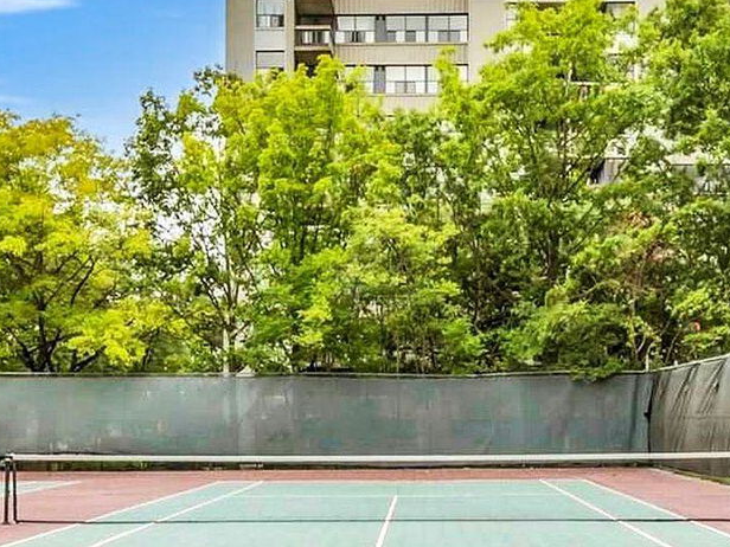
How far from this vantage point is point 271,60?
6854cm

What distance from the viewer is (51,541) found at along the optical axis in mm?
18402

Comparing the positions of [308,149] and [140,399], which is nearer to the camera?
[140,399]

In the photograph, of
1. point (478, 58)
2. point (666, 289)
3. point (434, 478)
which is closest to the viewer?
point (434, 478)

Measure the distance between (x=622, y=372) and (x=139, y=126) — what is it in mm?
16776

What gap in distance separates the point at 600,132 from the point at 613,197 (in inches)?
75.7

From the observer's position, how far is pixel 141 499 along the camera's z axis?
86.8 feet

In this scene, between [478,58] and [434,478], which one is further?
[478,58]

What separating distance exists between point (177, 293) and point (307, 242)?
4058 mm

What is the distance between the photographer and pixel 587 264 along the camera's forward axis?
1498 inches

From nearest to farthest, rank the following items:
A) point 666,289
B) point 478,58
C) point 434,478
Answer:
point 434,478 → point 666,289 → point 478,58

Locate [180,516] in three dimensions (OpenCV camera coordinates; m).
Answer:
(-2.80, 3.71, 22.15)

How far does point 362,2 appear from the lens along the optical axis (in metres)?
68.7

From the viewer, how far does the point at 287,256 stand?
4094cm

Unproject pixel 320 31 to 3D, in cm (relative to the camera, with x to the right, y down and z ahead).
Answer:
(-219, -1198, 7010)

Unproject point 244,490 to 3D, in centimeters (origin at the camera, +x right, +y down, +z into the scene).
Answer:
(-237, 430, 2866)

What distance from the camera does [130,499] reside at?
26441 millimetres

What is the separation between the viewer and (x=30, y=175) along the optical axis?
40548 millimetres

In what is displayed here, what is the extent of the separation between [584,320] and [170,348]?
13607 millimetres

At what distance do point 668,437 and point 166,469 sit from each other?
41.4 feet

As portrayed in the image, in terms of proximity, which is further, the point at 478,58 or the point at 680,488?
the point at 478,58

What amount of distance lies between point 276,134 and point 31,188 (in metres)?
7.04

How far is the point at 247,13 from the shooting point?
6840 cm
